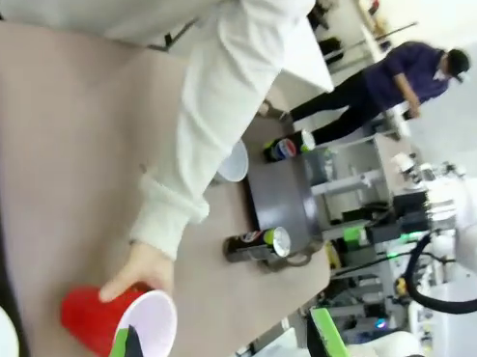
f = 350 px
Looking at this image, is the red cup seen at x=91, y=319 placed to the right or the left of the white bowl seen at x=233, y=169?
A. right
B. left
B.
In the picture, would the can seen at x=267, y=244 be moved right or left to get to the red cup seen at x=91, y=319?
A. right
B. left
B.
With fingers that open to 10 centimetres, is the can seen at x=267, y=244 narrow enough for the gripper to close around it?
A. No
B. Yes
B.
Does the red cup seen at x=91, y=319 have to move farther from or closer to the camera to get to the can seen at x=267, y=244?
A. closer
B. farther
B.
To get the red cup seen at x=91, y=319 over to the white bowl seen at x=233, y=169, would it have to move closer to the camera or farther from the camera?
A. farther
B. closer
A.
Toward the red cup seen at x=91, y=319, does the white bowl seen at x=233, y=169 need to move up or down in the image?
A. down
B. up
A.
